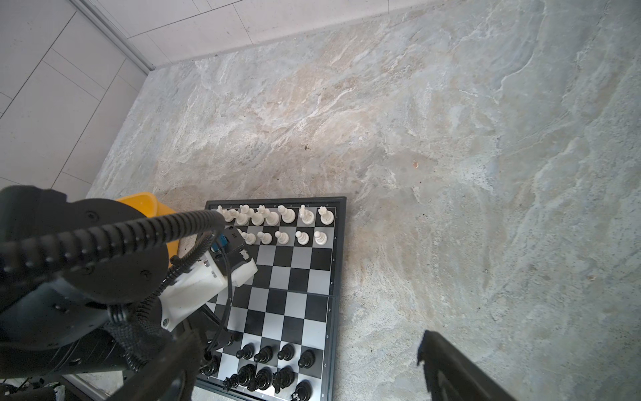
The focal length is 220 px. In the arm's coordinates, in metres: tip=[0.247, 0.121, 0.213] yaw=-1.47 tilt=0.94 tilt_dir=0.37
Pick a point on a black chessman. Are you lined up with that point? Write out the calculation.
Black chessman: pixel (285, 354)
Where the gripper would land if it went straight down: (364, 331)
Gap right in the picture ~ -0.090 m
Gap up in the picture ~ -0.022 m
Picture right, in the arm's axes = (cos(yaw), sin(yaw)) = (cos(-1.47), sin(-1.47)) = (0.101, -0.995)
Picture up, in the arm's axes = (-sin(yaw), cos(yaw)) = (0.995, 0.101)
Move = gap right * picture right + gap up * picture up = -0.090 * (0.101, -0.995) + (-0.022) * (0.995, 0.101) = (-0.031, 0.087) m
Target = tip + move = (0.247, 0.121) + (-0.031, 0.087) = (0.216, 0.208) m
Distance to move = sqrt((-0.031)**2 + 0.087**2) = 0.092 m
Lined up (within 0.02 m)? 0.092 >= 0.02, so no
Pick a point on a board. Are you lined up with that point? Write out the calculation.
Board: pixel (285, 304)
Where the gripper would land if it went straight down: (364, 331)
Gap right in the picture ~ -0.094 m
Gap up in the picture ~ 0.031 m
Picture right, in the arm's axes = (cos(yaw), sin(yaw)) = (cos(-1.47), sin(-1.47)) = (0.101, -0.995)
Picture up, in the arm's axes = (-sin(yaw), cos(yaw)) = (0.995, 0.101)
Move = gap right * picture right + gap up * picture up = -0.094 * (0.101, -0.995) + 0.031 * (0.995, 0.101) = (0.021, 0.097) m
Target = tip + move = (0.247, 0.121) + (0.021, 0.097) = (0.268, 0.218) m
Distance to move = sqrt(0.021**2 + 0.097**2) = 0.099 m
Lined up (within 0.02 m)? 0.099 >= 0.02, so no
